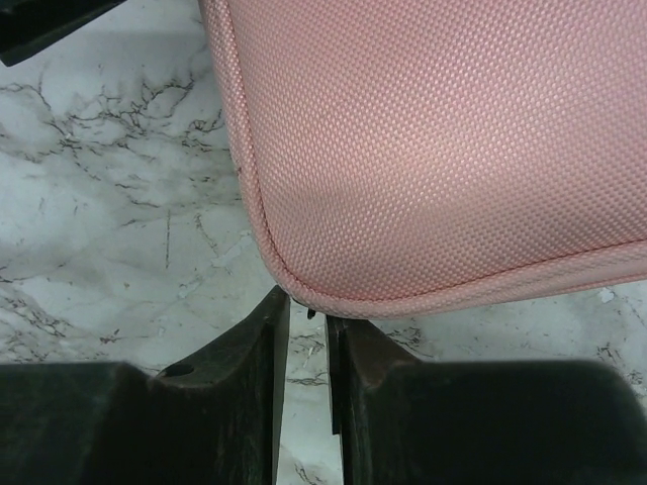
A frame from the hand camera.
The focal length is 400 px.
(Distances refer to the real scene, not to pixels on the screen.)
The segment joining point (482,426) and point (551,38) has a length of 8.7 centimeters.
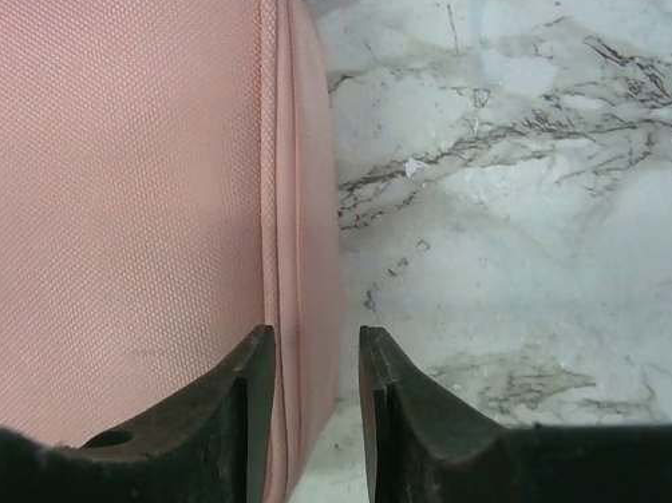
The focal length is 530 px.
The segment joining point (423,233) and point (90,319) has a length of 14.7 centimeters.
